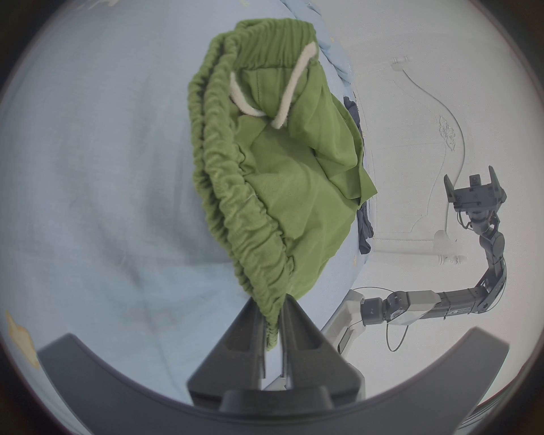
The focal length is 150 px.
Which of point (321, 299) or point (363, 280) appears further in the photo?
point (363, 280)

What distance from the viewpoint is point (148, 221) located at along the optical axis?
0.197 ft

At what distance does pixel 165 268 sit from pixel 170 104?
0.314 ft

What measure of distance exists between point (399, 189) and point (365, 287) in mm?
575

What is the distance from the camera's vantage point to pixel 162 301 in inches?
2.44

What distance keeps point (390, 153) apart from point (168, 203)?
1033 millimetres

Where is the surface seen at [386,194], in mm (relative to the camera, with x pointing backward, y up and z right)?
(-704, 131, 656)

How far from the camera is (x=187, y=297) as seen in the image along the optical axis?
0.241ft

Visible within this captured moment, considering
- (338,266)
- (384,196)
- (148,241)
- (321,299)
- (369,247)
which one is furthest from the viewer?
(384,196)

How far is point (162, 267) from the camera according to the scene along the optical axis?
0.211 feet

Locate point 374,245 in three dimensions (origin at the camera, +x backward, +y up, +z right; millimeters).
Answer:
(-745, -163, 604)

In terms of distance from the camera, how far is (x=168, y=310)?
6.3 cm

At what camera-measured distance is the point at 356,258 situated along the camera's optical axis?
0.451 meters

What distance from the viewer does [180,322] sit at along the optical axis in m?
0.068

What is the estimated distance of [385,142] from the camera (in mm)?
686

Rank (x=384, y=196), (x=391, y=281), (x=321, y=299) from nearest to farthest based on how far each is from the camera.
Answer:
(x=321, y=299), (x=391, y=281), (x=384, y=196)

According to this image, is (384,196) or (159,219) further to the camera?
(384,196)

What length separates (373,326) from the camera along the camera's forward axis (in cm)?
34.0

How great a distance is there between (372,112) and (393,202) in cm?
62.0

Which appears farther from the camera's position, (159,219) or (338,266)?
(338,266)

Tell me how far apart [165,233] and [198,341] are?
7.5 cm

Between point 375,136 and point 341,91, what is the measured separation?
0.458m

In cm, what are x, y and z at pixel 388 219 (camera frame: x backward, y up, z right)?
(-69.7, -1.3, 66.0)
